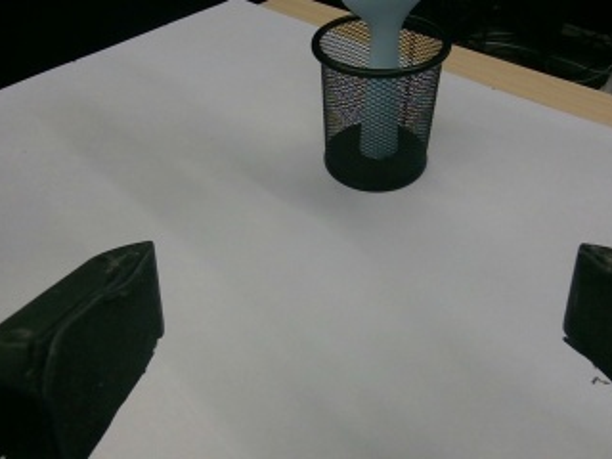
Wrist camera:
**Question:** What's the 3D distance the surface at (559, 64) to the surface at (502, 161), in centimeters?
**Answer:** It's about 165.5 cm.

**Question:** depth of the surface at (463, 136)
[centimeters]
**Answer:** 34.7 cm or so.

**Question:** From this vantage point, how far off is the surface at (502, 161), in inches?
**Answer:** Depth: 12.7 in.

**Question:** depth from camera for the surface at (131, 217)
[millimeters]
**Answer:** I'd say 315 mm.

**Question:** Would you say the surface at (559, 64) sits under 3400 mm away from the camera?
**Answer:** Yes.

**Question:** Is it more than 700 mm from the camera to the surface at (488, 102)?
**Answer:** No.

